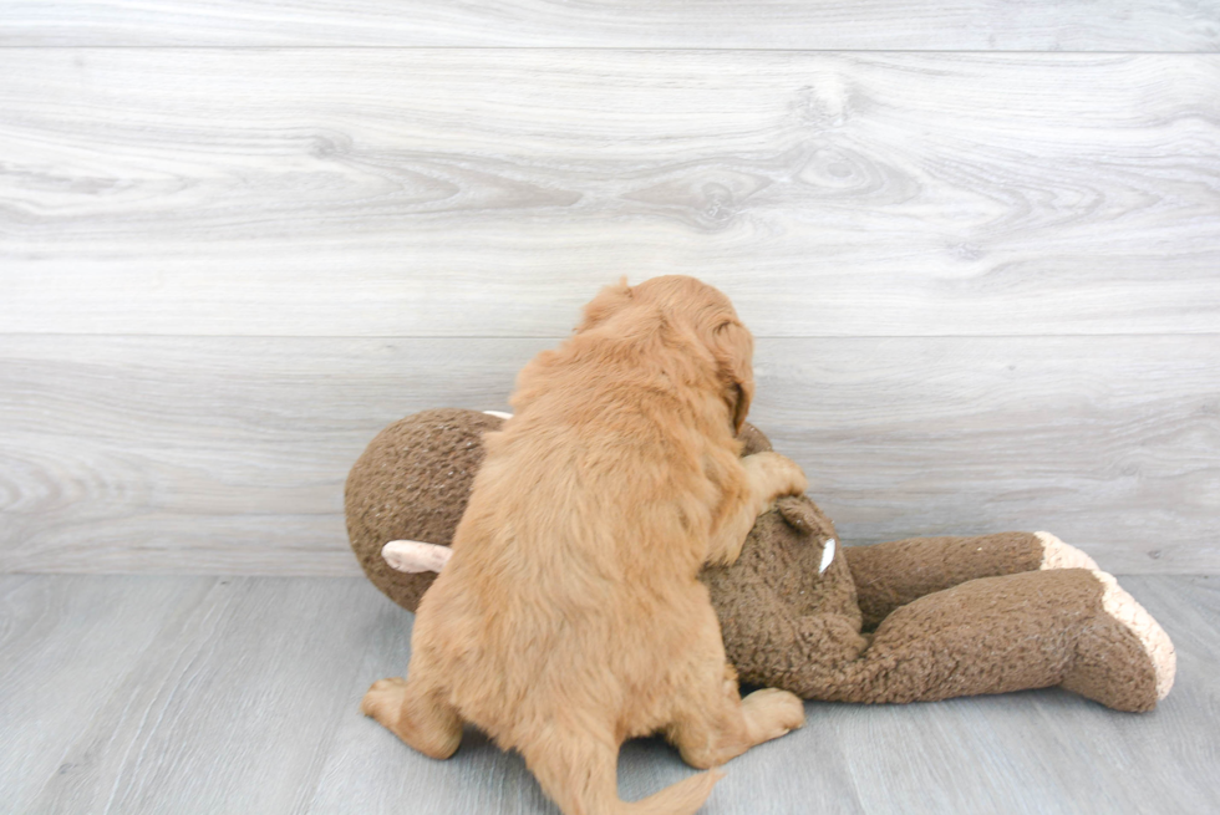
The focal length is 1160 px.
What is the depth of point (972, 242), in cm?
80.6
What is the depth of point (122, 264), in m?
0.822
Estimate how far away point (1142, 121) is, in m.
0.788
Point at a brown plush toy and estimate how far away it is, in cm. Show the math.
Pixel: (819, 590)
Edges: (346, 490), (1174, 665)
Span in the image = √((1174 − 346)² + (665 − 490)²) = 846 px
Real span ≈ 52.0 cm
Depth = focal length × real span ÷ span in the image = 1160 × 52.0 ÷ 846 = 71.3 cm
